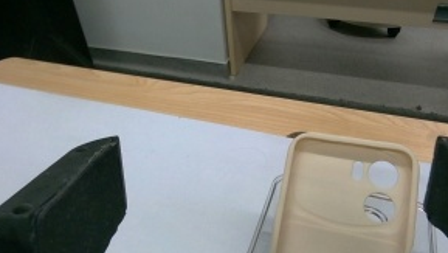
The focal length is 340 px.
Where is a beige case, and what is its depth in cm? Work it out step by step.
Position in the image: (346, 210)
Edge pixels: (276, 222), (412, 234)
Span in pixels = sqrt((412 - 276)**2 + (234 - 222)**2) = 137 px
Actual span ~ 7.9 cm
Distance = focal length * actual span / span in pixels = 340 * 7.9 / 137 = 19.6 cm
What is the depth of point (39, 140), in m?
0.382
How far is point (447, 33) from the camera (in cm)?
190.9
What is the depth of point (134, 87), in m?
0.497
